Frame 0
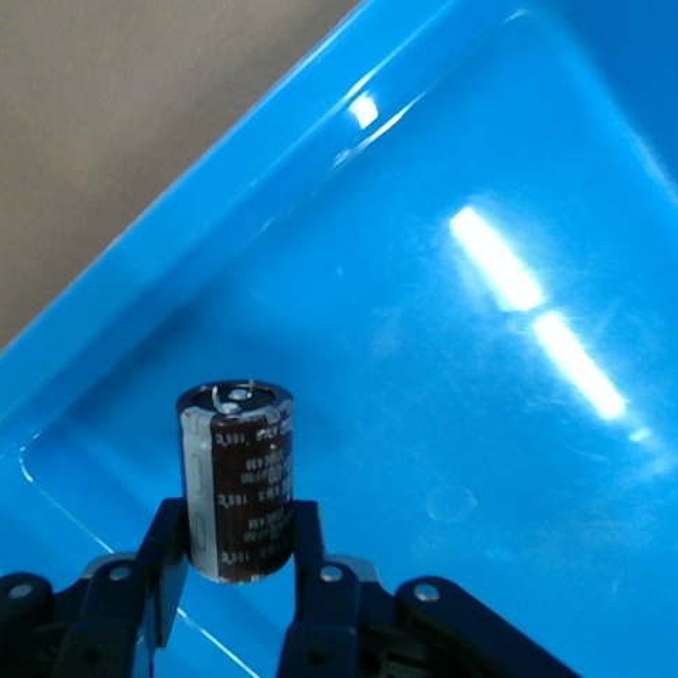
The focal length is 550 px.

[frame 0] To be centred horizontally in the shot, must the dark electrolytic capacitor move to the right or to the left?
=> right
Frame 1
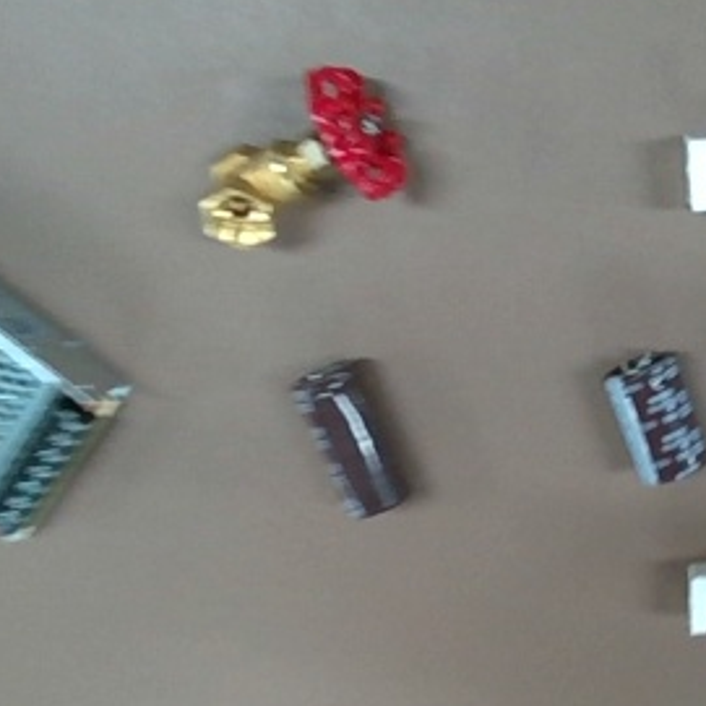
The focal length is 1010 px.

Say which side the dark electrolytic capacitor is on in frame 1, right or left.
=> right
